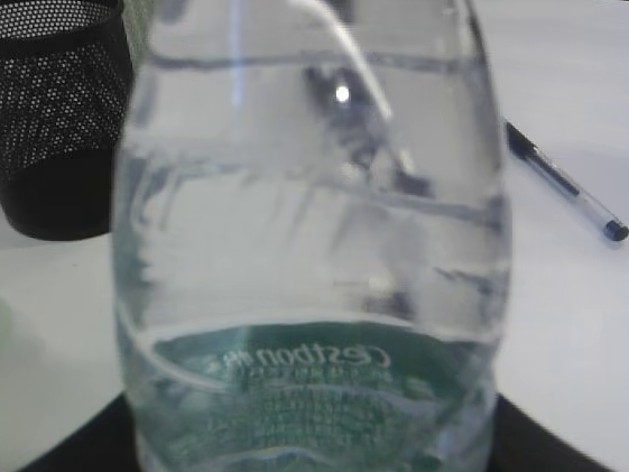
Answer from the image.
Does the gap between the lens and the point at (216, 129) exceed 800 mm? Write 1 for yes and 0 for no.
0

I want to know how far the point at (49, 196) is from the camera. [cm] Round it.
Roughly 26 cm from the viewpoint.

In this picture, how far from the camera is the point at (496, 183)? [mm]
I'd estimate 320 mm.

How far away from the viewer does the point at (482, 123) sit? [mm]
372 mm.

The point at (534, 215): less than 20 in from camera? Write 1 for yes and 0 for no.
1

